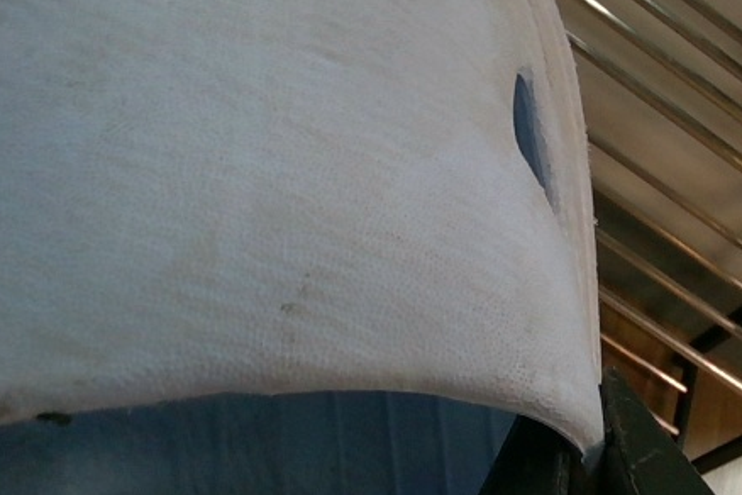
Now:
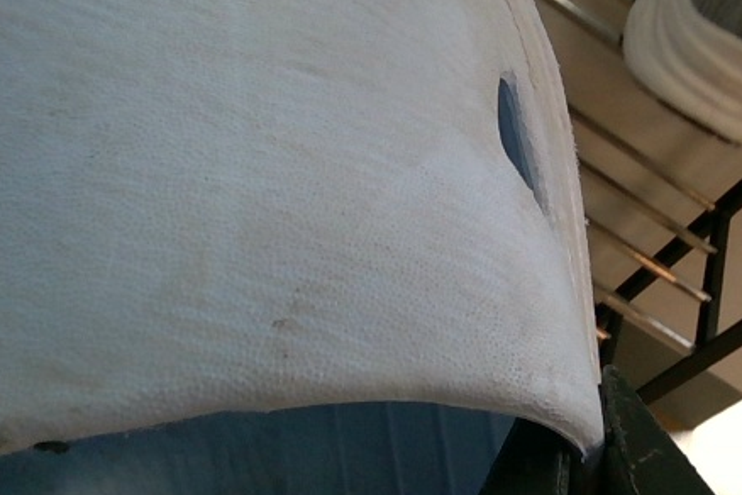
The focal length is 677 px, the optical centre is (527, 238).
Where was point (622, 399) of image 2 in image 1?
on the gripper
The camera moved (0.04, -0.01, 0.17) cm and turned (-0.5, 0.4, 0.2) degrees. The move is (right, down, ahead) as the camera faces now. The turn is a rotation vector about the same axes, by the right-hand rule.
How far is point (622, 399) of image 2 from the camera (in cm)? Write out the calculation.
Same point in image 1: it moves with the camera, so can't triangulate
Depth by eye ≈ 8.3 cm
